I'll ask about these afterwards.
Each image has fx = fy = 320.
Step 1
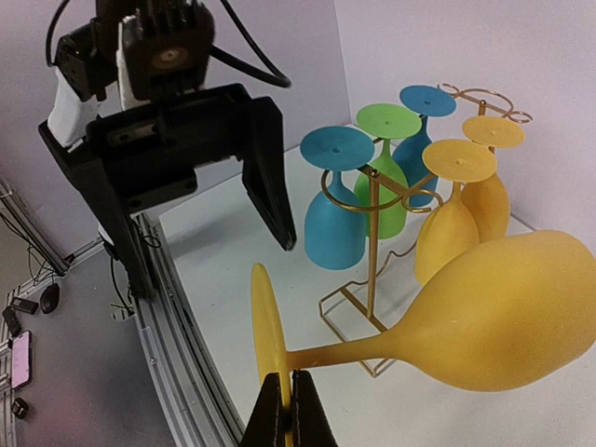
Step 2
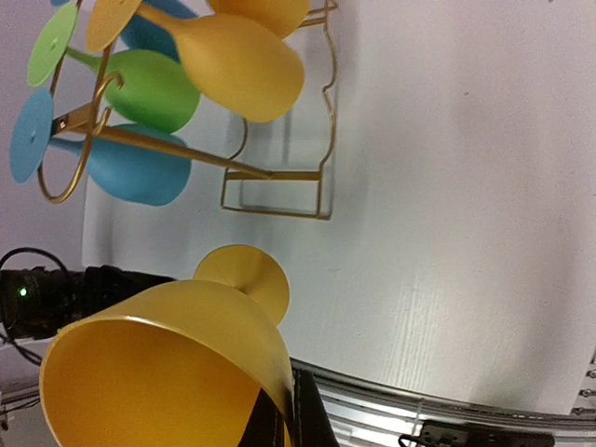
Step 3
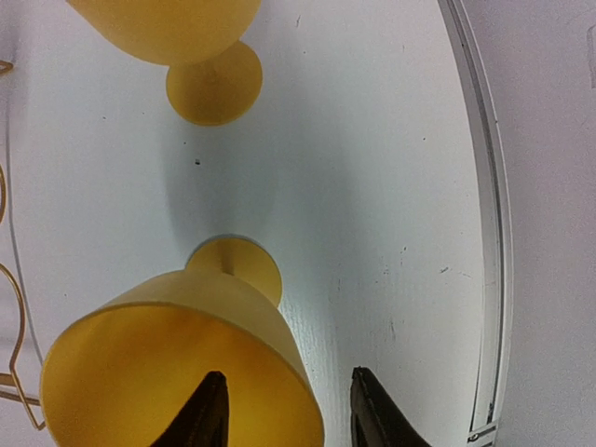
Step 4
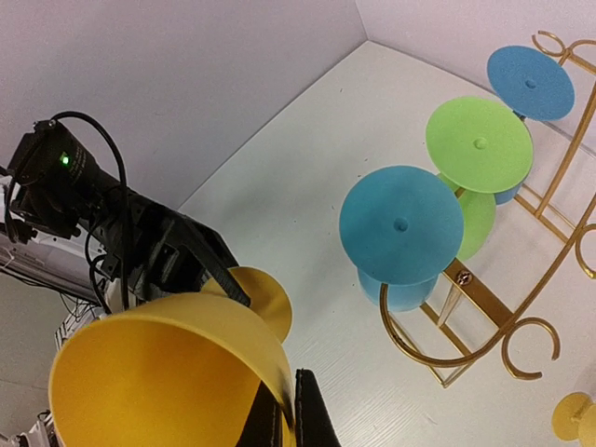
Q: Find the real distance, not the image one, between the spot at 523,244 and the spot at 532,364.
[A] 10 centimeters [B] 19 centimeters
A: B
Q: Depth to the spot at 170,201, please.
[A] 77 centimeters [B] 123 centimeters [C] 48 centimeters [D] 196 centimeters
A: A
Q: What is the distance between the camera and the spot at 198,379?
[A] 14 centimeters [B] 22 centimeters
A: A
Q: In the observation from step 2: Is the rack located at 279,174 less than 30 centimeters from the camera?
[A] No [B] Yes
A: A
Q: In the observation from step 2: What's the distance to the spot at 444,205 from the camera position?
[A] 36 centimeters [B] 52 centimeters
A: A
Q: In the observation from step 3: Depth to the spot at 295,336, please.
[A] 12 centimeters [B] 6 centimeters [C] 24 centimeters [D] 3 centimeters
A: C
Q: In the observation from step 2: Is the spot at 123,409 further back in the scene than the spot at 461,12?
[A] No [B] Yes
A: A
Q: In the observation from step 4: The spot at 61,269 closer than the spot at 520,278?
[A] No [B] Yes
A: A
